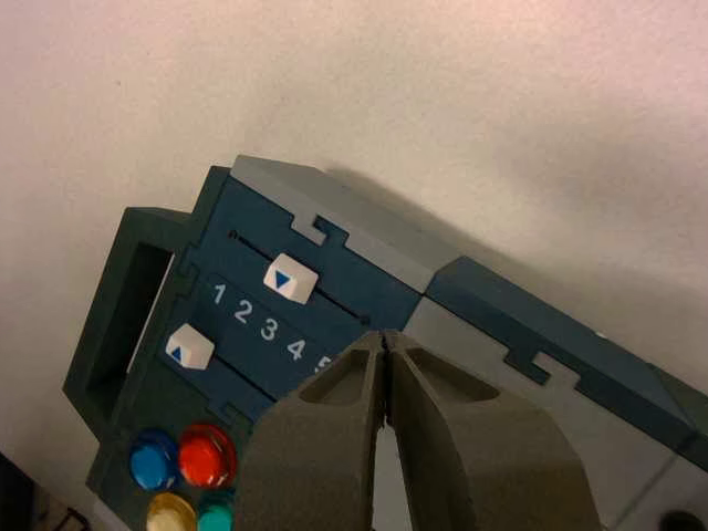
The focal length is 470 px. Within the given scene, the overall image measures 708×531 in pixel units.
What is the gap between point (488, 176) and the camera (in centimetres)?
24.9

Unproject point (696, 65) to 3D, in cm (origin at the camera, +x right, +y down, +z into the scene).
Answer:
(15.4, -9.0, 21.1)

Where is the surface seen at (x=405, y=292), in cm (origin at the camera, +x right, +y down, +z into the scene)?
(2.0, 1.0, 18.2)

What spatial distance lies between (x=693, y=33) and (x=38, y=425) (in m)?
0.534

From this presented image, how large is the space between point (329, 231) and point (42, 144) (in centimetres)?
30.6

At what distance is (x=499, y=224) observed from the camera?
0.818 ft

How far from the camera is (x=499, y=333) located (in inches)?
6.72

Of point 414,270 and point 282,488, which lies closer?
point 282,488

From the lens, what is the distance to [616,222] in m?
0.229

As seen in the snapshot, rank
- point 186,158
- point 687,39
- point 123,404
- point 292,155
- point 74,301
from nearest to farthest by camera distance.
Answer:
point 687,39 → point 123,404 → point 292,155 → point 186,158 → point 74,301

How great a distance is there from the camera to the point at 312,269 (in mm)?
195

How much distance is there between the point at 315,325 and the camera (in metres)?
0.197

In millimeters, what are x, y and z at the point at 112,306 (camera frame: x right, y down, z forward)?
(-124, 21, 240)

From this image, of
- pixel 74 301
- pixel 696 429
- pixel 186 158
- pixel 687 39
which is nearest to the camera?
pixel 696 429

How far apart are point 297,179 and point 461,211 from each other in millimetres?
95

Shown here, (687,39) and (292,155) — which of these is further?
(292,155)

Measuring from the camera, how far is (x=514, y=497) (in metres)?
0.069

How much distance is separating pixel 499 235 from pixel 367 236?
97mm

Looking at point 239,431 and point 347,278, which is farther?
point 239,431

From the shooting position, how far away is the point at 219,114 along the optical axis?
1.001ft

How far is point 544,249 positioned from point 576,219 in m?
0.021

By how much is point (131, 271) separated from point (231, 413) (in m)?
0.088

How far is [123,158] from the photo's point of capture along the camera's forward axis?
1.113 ft
